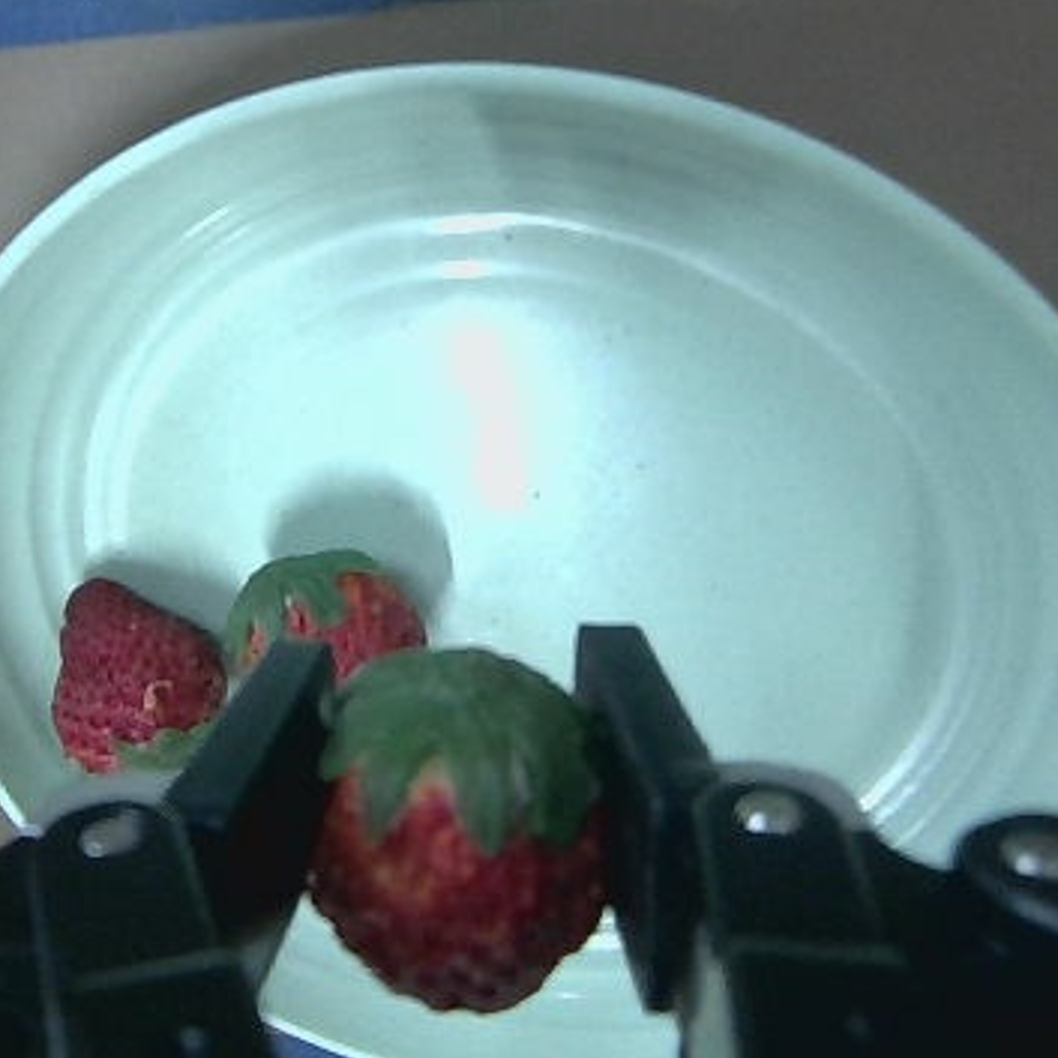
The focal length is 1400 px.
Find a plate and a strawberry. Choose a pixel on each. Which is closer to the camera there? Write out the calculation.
Plate: pixel (594, 349), depth ≈ 20.8 cm
Strawberry: pixel (460, 843), depth ≈ 12.8 cm
Compare the depths: 12.8 < 20.8
Answer: strawberry
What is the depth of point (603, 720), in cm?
13.7
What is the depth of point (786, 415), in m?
0.206
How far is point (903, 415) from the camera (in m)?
0.198
